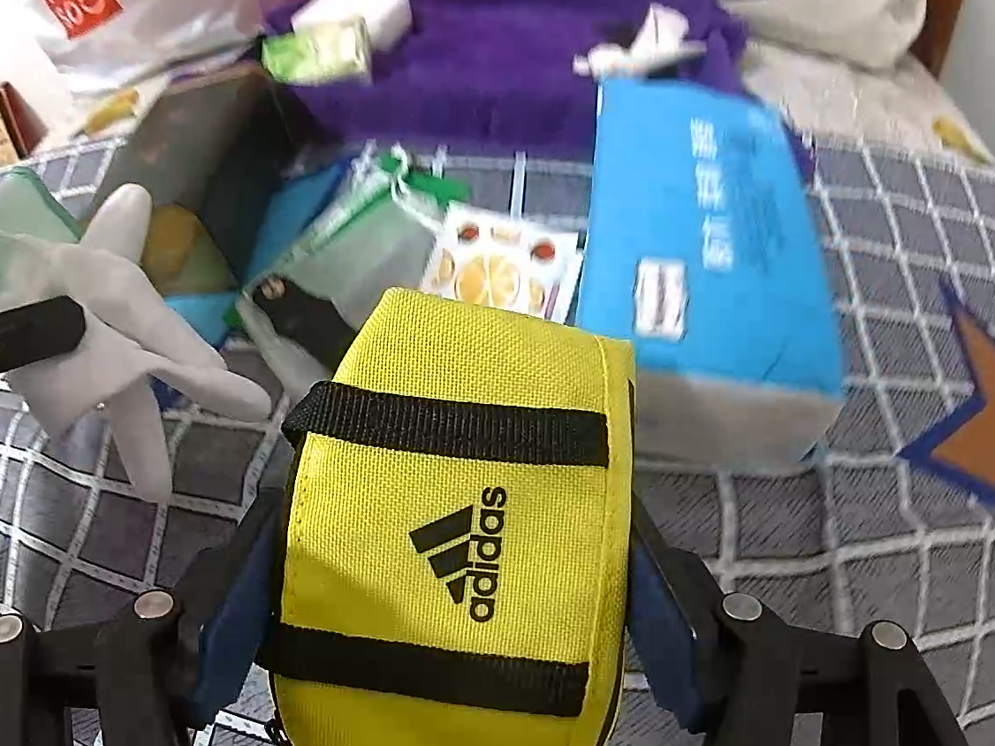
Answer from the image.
Suppose the blue tissue pack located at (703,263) is dragged straight away from the white glove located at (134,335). Which way does it move in the camera's view, left or right?
right
In a horizontally flipped copy of this image, which side of the blue tissue pack would the white glove be on, left or right?
right
